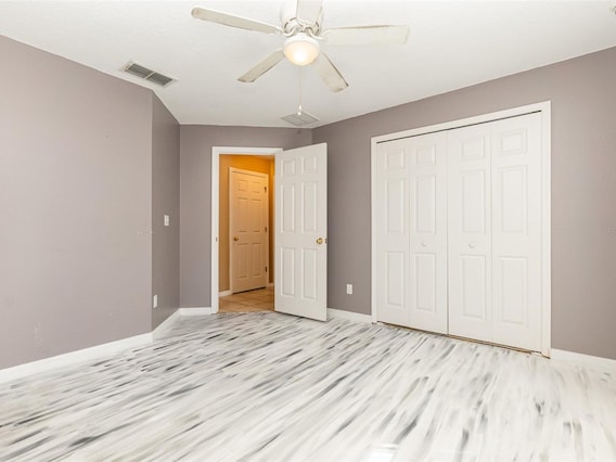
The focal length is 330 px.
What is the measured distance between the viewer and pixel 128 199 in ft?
10.1

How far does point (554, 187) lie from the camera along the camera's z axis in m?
2.81

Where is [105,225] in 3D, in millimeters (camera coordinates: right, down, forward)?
(-1827, -53, 2926)

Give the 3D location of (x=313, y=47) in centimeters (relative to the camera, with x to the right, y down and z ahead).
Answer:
(3, -98, 175)

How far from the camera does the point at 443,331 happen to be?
342cm

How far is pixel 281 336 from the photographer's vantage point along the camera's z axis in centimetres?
343

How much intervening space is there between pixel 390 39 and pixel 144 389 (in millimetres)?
2697

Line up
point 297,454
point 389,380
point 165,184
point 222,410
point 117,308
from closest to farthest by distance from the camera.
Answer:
1. point 297,454
2. point 222,410
3. point 389,380
4. point 117,308
5. point 165,184

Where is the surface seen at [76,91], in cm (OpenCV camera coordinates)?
(-198, -119, 276)

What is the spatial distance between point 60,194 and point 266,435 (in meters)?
2.46

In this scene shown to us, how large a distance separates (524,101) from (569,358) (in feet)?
7.29

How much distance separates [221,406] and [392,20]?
2.76m

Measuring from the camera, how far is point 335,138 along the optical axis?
427 centimetres

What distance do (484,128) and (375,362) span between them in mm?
2399

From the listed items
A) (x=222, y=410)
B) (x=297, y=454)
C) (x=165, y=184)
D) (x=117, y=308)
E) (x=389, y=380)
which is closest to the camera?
(x=297, y=454)

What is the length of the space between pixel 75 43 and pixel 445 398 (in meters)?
3.70

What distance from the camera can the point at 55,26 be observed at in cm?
227

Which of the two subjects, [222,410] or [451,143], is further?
[451,143]

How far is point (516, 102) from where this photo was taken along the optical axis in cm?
299

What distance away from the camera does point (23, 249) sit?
8.05 ft

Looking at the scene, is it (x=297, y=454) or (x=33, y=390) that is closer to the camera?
(x=297, y=454)

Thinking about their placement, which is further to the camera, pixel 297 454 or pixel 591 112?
pixel 591 112

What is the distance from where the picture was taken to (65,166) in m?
2.70
